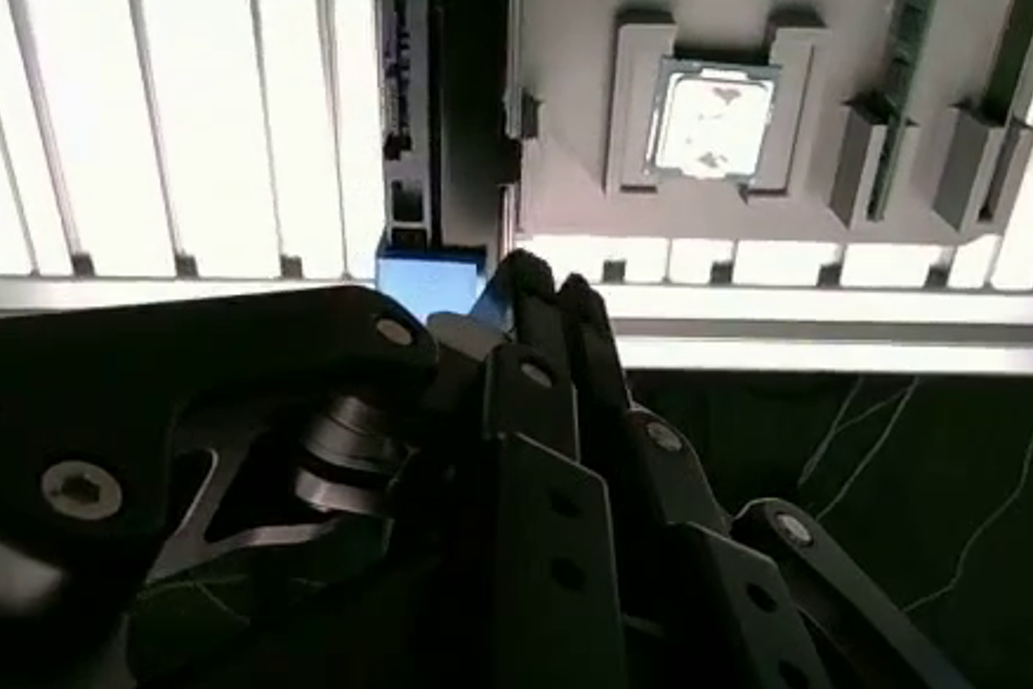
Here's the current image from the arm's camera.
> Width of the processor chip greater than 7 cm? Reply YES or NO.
NO
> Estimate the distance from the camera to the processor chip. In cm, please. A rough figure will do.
29 cm
